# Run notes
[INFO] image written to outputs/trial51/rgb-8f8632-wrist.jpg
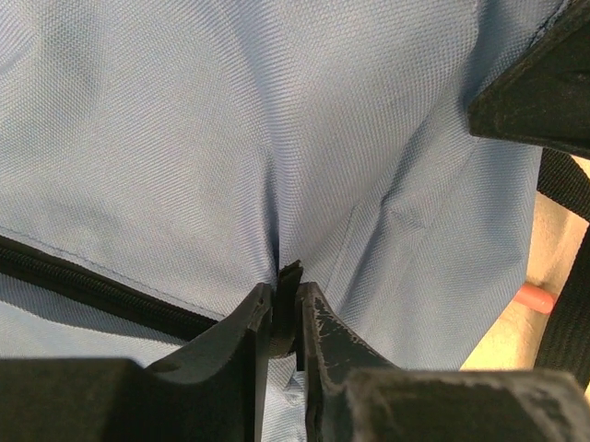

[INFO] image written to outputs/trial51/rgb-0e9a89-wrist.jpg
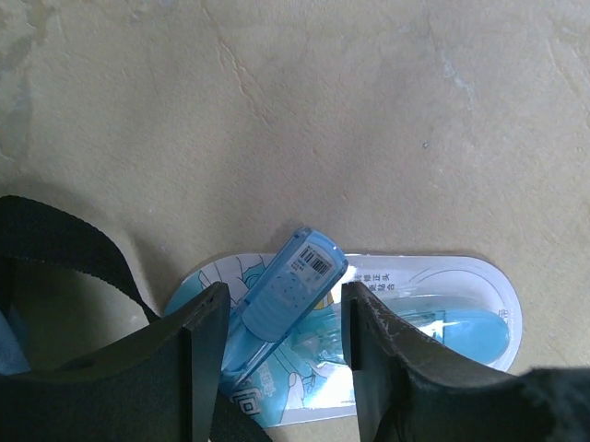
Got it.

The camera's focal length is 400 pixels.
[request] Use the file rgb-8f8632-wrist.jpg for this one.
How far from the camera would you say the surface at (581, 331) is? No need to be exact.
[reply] 188 mm.
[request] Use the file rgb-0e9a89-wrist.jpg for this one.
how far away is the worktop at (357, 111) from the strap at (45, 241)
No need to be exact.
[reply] 134 mm.
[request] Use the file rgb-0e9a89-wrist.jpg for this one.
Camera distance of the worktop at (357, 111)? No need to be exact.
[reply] 177 mm.
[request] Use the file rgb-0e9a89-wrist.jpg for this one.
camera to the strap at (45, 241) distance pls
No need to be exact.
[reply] 143 mm.
